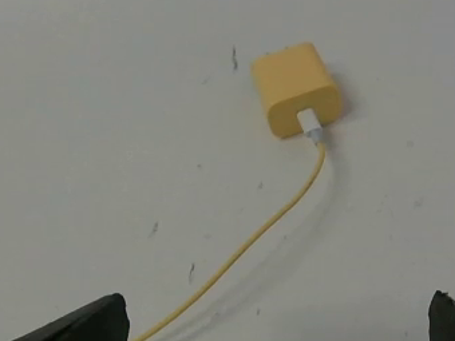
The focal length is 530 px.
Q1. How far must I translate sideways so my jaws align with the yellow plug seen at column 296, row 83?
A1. 0.6 cm right, approximately.

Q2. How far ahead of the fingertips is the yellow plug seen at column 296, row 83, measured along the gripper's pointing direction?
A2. 17.1 cm more.

